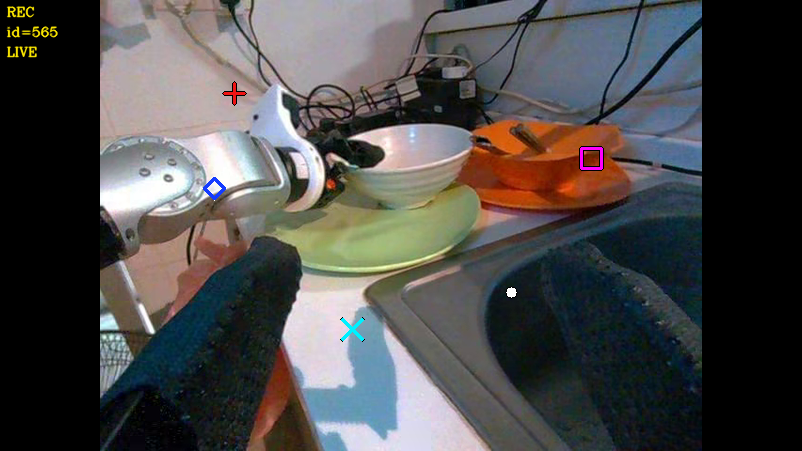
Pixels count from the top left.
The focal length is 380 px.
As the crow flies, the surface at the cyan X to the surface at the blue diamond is 129mm.
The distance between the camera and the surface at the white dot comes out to 308mm.
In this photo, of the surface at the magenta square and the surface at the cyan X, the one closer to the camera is the surface at the cyan X.
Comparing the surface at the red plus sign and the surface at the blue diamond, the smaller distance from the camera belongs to the surface at the blue diamond.
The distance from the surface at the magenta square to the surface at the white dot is 185mm.
